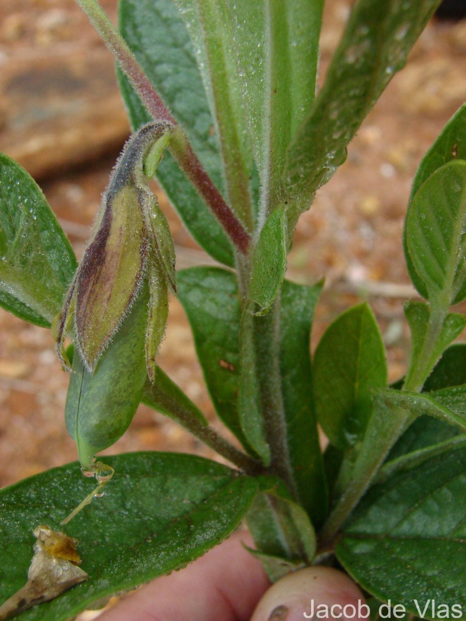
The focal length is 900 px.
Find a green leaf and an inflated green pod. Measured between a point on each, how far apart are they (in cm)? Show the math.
Green leaf: at (302, 396), depth ≈ 15.6 cm
Inflated green pod: at (108, 387), depth ≈ 11.4 cm
Difference in the image plane ≈ 2.8 cm
Depth difference = 15.6 - 11.4 = 4.2 cm
Total distance = √(difference in the image plane² + depth difference²) = √(2.8² + 4.2²) = 5.0 cm
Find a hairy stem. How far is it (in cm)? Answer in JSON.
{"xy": [383, 432], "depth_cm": 13.7}
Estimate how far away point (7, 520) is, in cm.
12.1
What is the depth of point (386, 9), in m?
0.090
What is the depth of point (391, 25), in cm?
9.1
